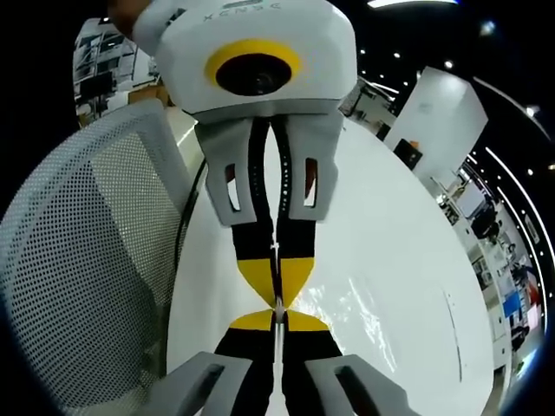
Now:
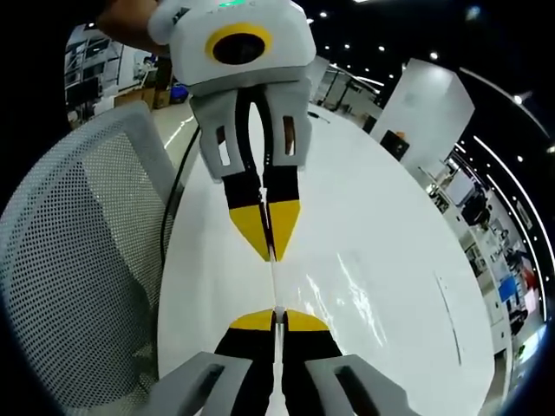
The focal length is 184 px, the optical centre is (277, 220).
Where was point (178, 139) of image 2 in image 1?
[191, 139]
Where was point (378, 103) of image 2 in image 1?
[392, 111]
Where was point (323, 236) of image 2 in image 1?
[335, 247]
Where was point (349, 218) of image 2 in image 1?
[362, 230]
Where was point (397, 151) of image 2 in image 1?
[410, 160]
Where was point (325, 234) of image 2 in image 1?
[337, 245]
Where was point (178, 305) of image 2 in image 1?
[187, 311]
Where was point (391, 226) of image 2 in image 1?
[402, 239]
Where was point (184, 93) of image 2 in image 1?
hidden
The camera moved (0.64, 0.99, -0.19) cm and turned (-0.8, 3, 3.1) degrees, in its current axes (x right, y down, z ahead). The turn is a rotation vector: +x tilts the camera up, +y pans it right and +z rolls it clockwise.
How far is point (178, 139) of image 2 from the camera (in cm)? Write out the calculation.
In image 1: (191, 139)
Lens distortion: too large to triangulate
Depth ≈ 183.4 cm
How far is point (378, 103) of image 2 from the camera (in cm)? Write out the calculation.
In image 1: (392, 111)
Lens distortion: too large to triangulate
Depth ≈ 285.4 cm
